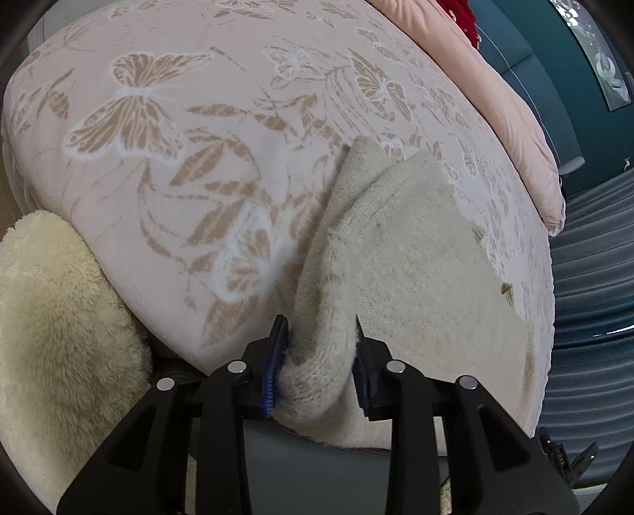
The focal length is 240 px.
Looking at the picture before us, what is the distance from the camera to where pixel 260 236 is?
14.3 centimetres

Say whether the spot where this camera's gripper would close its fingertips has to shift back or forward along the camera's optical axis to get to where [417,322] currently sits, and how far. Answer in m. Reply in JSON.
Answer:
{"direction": "forward", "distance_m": 0.058}

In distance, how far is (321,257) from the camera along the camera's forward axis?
13.4 cm

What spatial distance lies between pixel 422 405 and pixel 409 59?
67.7 cm

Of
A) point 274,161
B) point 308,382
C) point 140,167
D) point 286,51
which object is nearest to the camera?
point 308,382

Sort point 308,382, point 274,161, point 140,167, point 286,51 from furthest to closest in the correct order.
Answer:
point 286,51, point 274,161, point 140,167, point 308,382

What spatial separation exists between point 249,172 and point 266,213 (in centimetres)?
3.0

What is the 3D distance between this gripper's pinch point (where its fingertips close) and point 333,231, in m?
0.053

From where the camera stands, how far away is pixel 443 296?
21.3cm

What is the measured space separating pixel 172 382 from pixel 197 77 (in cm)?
20.4

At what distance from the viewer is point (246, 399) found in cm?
6.5

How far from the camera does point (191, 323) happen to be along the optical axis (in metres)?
0.120

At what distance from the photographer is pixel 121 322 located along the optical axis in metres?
0.103

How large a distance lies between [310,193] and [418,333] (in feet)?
0.473

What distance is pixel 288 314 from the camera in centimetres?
14.5

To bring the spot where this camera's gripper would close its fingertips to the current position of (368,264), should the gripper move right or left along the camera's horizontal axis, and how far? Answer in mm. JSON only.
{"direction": "right", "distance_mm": 37}

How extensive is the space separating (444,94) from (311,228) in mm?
614

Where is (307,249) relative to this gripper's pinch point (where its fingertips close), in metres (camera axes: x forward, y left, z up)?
(0.026, 0.006, 0.040)

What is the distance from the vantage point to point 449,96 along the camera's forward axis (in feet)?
1.619

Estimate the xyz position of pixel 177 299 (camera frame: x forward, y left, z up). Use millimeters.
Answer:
(117, 76, -23)

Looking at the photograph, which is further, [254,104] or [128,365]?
[254,104]

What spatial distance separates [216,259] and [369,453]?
228 millimetres

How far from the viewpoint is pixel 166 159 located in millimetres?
119

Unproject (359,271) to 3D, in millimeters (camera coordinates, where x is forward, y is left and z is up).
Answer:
(166, -30, -10)

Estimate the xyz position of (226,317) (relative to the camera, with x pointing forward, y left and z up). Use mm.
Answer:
(129, 51, -34)

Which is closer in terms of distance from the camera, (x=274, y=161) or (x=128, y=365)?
(x=128, y=365)

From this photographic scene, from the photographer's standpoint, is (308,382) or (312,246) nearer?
(308,382)
